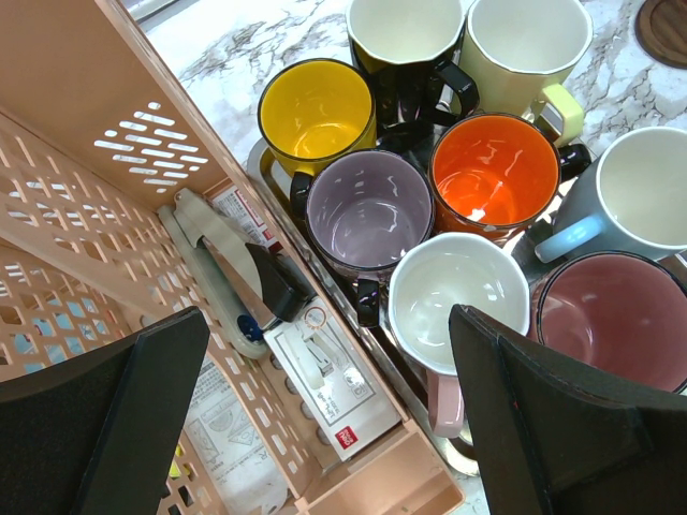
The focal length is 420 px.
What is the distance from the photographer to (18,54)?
7.80 inches

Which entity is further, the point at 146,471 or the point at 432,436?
the point at 432,436

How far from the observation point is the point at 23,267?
0.287m

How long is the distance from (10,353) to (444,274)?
25.9 centimetres

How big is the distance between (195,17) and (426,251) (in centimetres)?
38.7

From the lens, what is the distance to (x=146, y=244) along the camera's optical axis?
0.283 metres

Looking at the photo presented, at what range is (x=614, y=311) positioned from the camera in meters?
0.280

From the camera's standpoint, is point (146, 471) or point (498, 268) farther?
point (498, 268)

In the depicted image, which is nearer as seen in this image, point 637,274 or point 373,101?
point 637,274

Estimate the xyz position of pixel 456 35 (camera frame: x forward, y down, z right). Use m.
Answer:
(0.285, -0.155, 0.075)

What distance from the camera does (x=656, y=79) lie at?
0.387m

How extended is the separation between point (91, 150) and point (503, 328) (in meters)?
0.270

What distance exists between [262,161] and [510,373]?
13.48 inches

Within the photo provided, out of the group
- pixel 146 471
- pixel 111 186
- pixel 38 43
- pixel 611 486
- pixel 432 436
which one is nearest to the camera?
pixel 611 486

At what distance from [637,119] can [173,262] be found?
42.0 cm

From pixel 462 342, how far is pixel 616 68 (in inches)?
15.63

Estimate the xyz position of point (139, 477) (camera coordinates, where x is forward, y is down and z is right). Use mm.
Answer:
(101, 52, -51)

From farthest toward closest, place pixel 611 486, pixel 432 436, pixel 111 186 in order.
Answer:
pixel 432 436
pixel 111 186
pixel 611 486

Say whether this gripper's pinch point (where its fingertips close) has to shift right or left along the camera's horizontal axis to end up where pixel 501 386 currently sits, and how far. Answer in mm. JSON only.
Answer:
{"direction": "right", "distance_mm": 45}

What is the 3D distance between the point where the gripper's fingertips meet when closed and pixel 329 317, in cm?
17.4

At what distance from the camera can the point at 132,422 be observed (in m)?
0.098

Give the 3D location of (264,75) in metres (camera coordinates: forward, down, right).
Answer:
(0.425, -0.191, -0.084)

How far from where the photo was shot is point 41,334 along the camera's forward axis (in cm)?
26.3

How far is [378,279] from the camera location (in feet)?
0.938

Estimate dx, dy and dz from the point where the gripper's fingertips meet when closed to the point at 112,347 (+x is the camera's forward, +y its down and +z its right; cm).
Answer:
(-4.6, 0.2, -5.1)

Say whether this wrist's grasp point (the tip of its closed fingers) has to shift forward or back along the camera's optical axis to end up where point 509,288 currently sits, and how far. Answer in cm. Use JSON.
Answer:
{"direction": "forward", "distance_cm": 10.0}

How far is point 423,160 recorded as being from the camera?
389 mm
